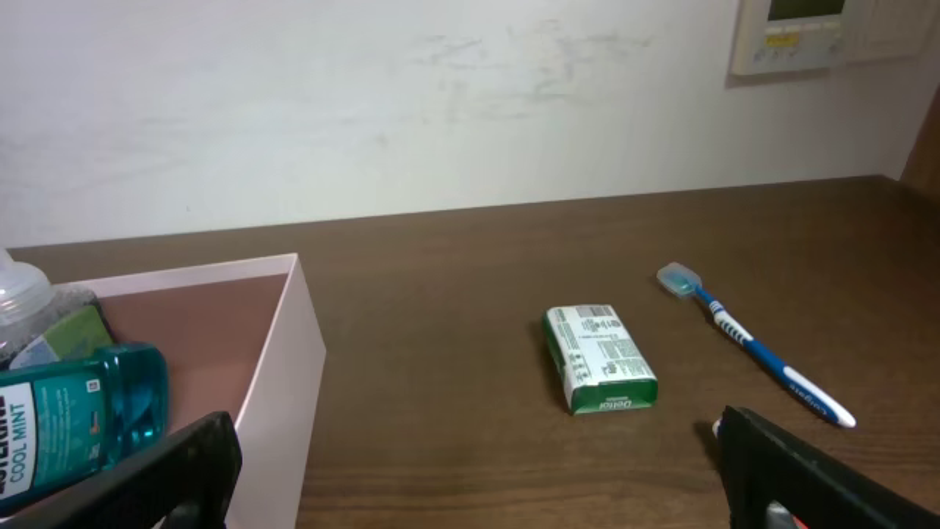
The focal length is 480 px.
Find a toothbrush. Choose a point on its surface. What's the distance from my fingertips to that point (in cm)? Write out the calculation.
Where the fingertips would meet: pixel (464, 437), depth ≈ 9.5 cm
Toothbrush: pixel (680, 279), depth ≈ 42.1 cm
Forward = object depth - fingertip depth = 42.1 - 9.5 = 32.6 cm
Right of the fingertips ≈ 19.1 cm
Down from the fingertips ≈ -2.0 cm
Distance = √(forward² + right² + down²) = √(32.6² + 19.1² + (-2.0)²) = 37.8 cm
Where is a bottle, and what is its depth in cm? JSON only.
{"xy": [82, 406], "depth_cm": 26.6}
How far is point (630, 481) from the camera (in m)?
0.269
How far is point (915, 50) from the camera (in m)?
0.557
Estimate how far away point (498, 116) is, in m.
0.578
